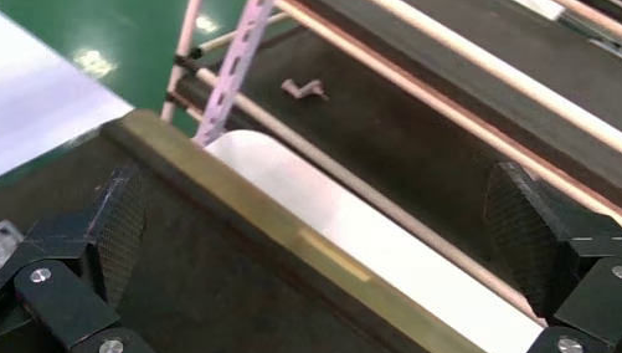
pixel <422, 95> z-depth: 100.7 cm
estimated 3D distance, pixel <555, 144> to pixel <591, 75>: 43.1 cm
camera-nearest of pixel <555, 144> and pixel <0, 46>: pixel <0, 46>
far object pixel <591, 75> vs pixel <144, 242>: pixel <591, 75>
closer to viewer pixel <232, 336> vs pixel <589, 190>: pixel <232, 336>
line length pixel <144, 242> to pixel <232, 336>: 11.1 cm
